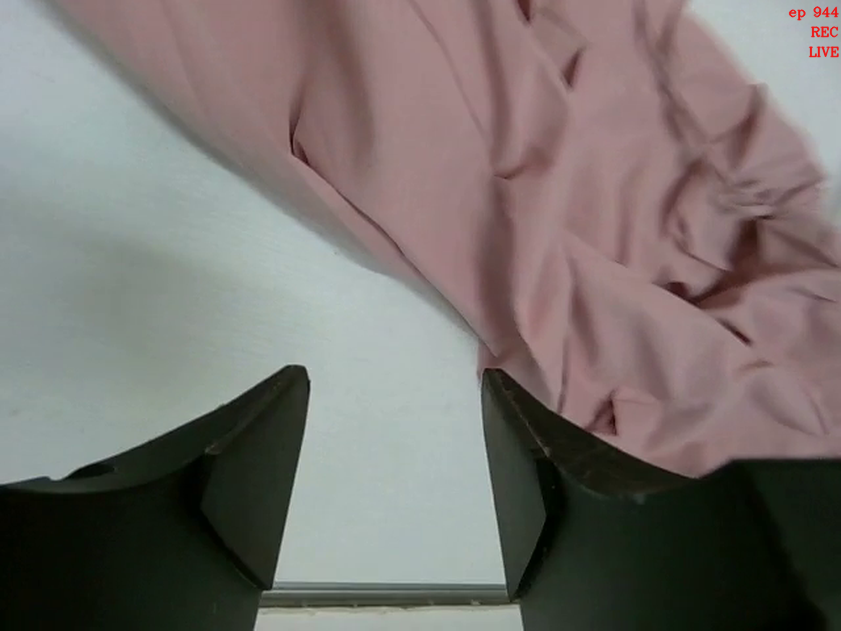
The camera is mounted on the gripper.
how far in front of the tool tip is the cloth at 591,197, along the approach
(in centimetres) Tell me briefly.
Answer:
24.5 centimeters ahead.
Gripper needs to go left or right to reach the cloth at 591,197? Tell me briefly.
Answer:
right
